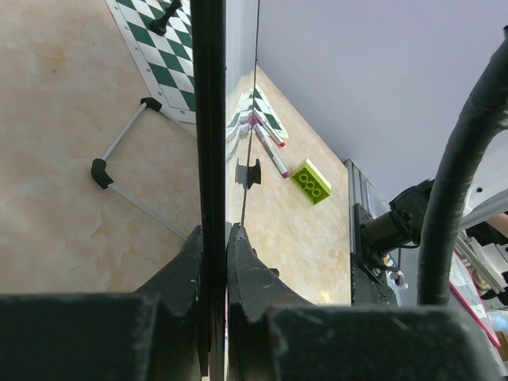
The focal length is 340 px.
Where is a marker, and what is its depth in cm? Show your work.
Pixel: (263, 136)
Edge pixels: (255, 124), (286, 177)
Size in pixels = √((286 − 255)² + (177 − 124)²) = 61 px
Real size ≈ 10.3 cm
Distance = focal length × real size ÷ size in pixels = 340 × 10.3 ÷ 61 = 57.4 cm
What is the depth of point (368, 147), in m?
0.86
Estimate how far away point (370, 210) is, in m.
0.76
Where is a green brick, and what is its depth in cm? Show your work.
Pixel: (309, 180)
Edge pixels: (297, 166), (324, 197)
Size in pixels = √((324 − 297)² + (197 − 166)²) = 41 px
Real size ≈ 6.9 cm
Distance = focal length × real size ÷ size in pixels = 340 × 6.9 ÷ 41 = 57.2 cm
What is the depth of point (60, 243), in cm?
22.6
